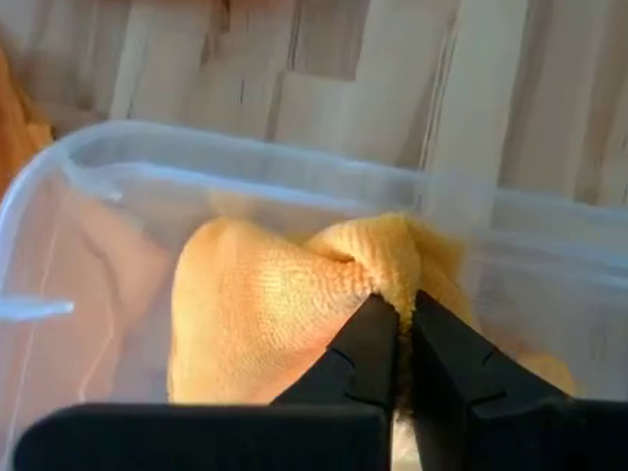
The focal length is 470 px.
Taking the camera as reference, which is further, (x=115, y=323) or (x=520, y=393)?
(x=115, y=323)

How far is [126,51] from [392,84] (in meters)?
0.151

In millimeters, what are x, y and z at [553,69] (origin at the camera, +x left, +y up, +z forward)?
(-134, 93, 247)

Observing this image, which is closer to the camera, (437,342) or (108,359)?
(437,342)

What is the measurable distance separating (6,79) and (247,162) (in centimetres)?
13.3

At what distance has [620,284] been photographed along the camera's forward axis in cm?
24.2

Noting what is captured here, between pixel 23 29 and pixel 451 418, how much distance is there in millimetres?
314

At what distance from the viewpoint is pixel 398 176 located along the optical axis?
0.255 m

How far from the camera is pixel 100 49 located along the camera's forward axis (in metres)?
0.273

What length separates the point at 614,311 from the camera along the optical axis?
0.242 meters

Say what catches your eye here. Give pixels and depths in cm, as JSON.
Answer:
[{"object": "orange microfiber towel", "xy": [272, 304], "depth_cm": 12.1}]

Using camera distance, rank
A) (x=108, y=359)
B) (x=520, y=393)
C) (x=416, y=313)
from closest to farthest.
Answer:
(x=520, y=393) < (x=416, y=313) < (x=108, y=359)

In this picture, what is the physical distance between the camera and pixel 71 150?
0.119 metres

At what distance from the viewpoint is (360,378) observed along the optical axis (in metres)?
0.064

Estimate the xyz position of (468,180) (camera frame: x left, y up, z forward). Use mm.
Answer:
(-86, 30, 251)

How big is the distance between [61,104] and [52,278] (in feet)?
0.323

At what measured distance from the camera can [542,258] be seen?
0.246 m

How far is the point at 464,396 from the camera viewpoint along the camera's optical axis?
0.196ft
